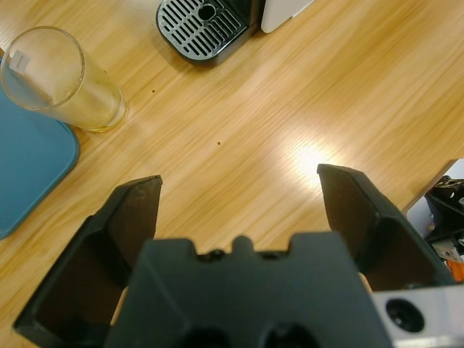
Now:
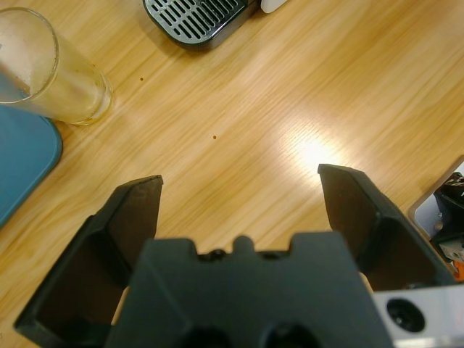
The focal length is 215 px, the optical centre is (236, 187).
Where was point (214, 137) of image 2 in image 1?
[219, 143]
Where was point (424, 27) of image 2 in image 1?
[411, 42]
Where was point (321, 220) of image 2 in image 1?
[319, 220]
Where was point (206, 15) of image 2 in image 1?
[212, 35]
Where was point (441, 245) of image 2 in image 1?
[433, 245]
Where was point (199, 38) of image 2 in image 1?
[206, 55]
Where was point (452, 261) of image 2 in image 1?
[445, 260]
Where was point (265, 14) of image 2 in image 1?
[265, 33]
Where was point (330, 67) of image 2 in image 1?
[325, 80]
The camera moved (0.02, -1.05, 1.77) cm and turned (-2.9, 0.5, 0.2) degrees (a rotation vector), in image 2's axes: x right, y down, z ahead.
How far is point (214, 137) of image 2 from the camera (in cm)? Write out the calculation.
Same point in image 1: (219, 143)
Lens distortion: small
Without the rotation = (219, 143) rotated by (2.9, -0.5, -0.2) degrees = (217, 132)
Disparity in y = 132 - 137 = -5 px, too small to triangulate
Depth ≈ 23.8 cm
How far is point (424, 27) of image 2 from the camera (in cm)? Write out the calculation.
Same point in image 1: (411, 42)
Lens distortion: too large to triangulate
Depth ≈ 24.1 cm
